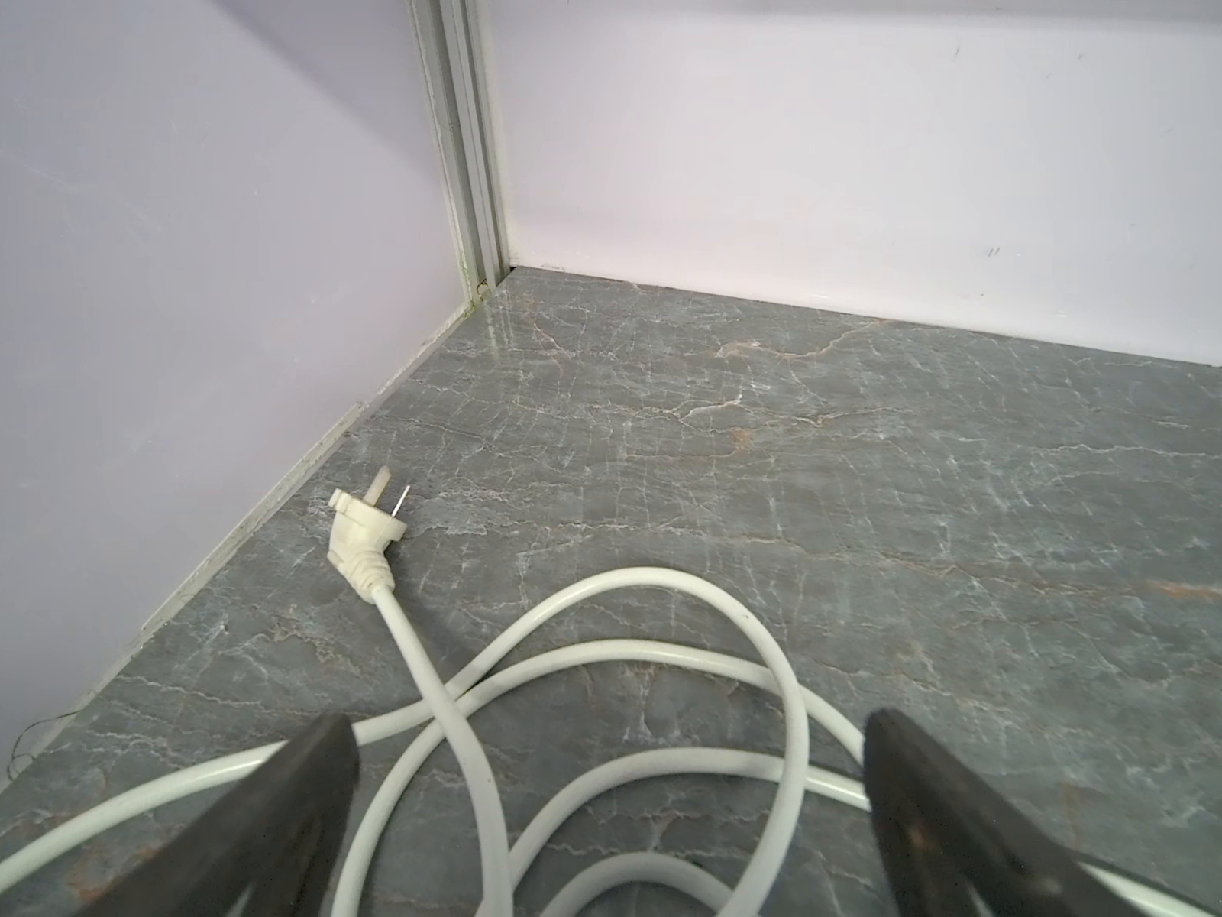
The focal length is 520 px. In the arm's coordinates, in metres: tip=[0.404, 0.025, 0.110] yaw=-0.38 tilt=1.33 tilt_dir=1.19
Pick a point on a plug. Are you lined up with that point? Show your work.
Plug: at (362, 529)
Going straight down, the gripper lands at: (599, 886)
Gap right in the picture ≈ -0.104 m
Gap up in the picture ≈ 0.117 m
Picture right, in the arm's axes = (cos(yaw), sin(yaw)) = (cos(-0.38), sin(-0.38)) = (0.929, -0.371)
Picture up, in the arm's axes = (-sin(yaw), cos(yaw)) = (0.371, 0.929)
Move = gap right * picture right + gap up * picture up = -0.104 * (0.929, -0.371) + 0.117 * (0.371, 0.929) = (-0.053, 0.147) m
Target = tip + move = (0.404, 0.025) + (-0.053, 0.147) = (0.351, 0.172) m
Distance to move = sqrt((-0.053)^2 + 0.147^2) = 0.156 m
Lined up (within 0.02 m)? 0.156 >= 0.02, so no
